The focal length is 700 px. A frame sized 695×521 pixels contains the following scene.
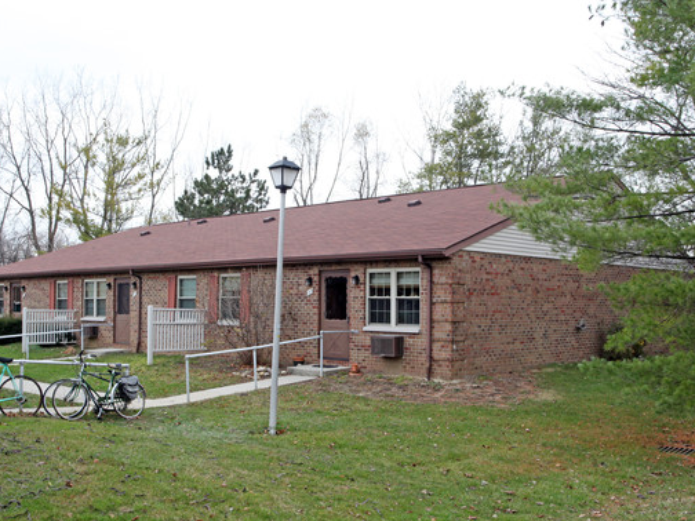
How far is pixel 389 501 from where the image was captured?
657 cm

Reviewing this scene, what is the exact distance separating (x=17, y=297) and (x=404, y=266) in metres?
17.3

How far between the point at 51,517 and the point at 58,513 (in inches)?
3.2

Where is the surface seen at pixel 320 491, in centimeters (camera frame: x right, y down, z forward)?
(-25, 218, 664)

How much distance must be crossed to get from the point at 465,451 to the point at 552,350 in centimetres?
857

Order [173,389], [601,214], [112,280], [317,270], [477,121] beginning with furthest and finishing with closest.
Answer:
[477,121]
[112,280]
[317,270]
[173,389]
[601,214]

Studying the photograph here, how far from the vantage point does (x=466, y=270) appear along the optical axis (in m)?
14.4

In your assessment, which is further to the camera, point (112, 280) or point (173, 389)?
point (112, 280)

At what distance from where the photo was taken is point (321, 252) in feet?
52.8

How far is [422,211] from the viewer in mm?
17979

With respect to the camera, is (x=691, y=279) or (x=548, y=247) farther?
(x=548, y=247)

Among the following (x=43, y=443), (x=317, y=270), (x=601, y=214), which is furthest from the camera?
(x=317, y=270)

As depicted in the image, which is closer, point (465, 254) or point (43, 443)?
point (43, 443)

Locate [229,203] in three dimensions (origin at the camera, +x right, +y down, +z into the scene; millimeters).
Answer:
(-6483, -3144, 38726)

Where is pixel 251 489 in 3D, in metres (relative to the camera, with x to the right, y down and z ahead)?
(-0.87, 2.08, 6.37)

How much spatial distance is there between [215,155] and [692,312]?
34083 mm

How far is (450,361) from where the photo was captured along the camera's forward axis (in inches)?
546

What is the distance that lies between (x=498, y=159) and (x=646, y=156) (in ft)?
80.3

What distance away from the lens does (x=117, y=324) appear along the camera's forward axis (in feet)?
70.5

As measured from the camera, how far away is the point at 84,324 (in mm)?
22248

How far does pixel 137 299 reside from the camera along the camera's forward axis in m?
20.8

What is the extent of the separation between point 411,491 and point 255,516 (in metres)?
1.90

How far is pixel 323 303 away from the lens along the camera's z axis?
16.3m
